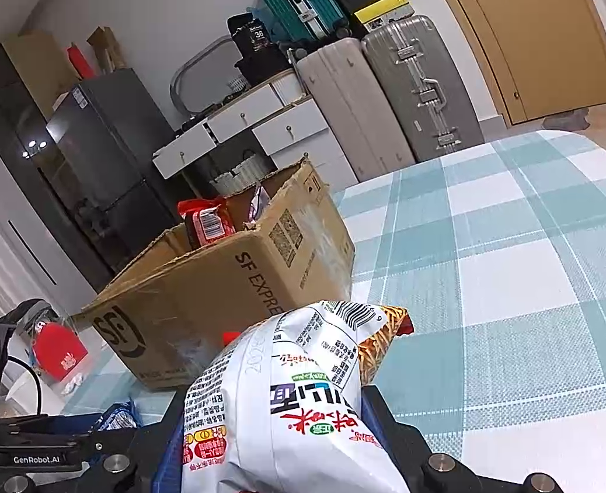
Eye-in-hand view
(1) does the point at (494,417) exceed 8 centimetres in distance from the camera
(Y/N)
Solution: Y
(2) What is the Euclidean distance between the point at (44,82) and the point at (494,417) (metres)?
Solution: approx. 3.662 metres
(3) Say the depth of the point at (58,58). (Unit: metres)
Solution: approx. 2.511 metres
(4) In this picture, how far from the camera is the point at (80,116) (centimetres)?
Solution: approx. 226.3 centimetres
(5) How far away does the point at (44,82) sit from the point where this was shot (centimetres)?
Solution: approx. 237.8 centimetres
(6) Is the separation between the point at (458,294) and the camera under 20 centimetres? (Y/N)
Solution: N
